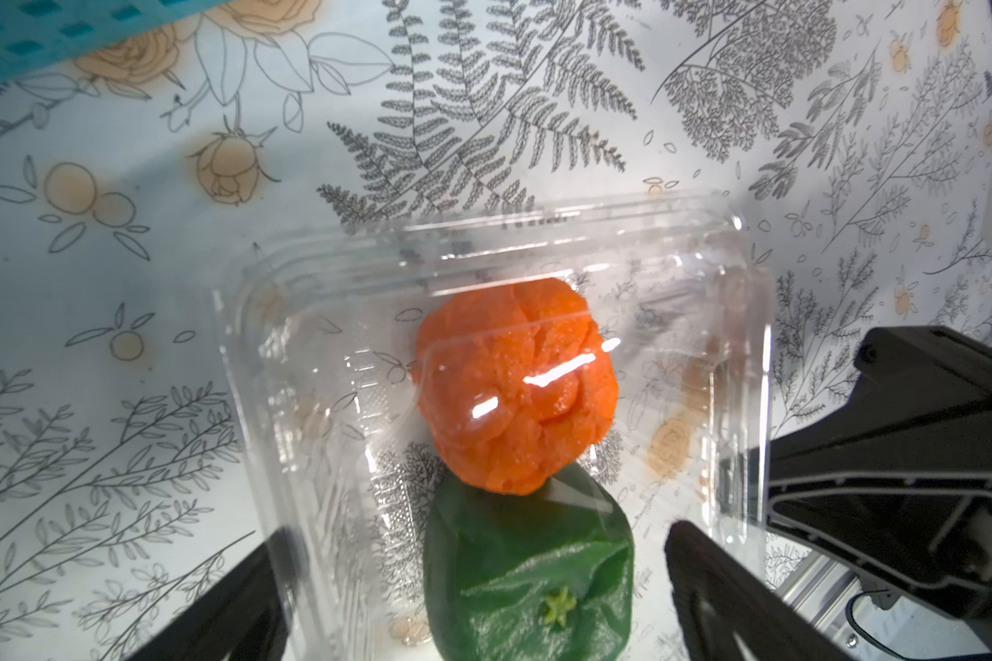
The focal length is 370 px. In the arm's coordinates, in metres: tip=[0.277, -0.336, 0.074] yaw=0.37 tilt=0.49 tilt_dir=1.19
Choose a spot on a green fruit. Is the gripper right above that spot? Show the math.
Green fruit: pixel (528, 561)
Going straight down, the gripper lands at: (433, 450)
Gap right in the picture ≈ 0.013 m
Gap up in the picture ≈ -0.010 m
Picture right, in the arm's axes = (cos(yaw), sin(yaw)) = (cos(0.37), sin(0.37)) = (0.932, 0.362)
Picture up, in the arm's axes = (-sin(yaw), cos(yaw)) = (-0.362, 0.932)
Move = gap right · picture right + gap up · picture up = 0.013 · (0.932, 0.362) + (-0.010) · (-0.362, 0.932) = (0.016, -0.005) m
Target = tip + move = (0.277, -0.336) + (0.016, -0.005) = (0.293, -0.341) m
Length of the move = √(0.016² + (-0.005)²) = 0.017 m
Lined up (within 0.02 m)? 0.017 < 0.02, so yes
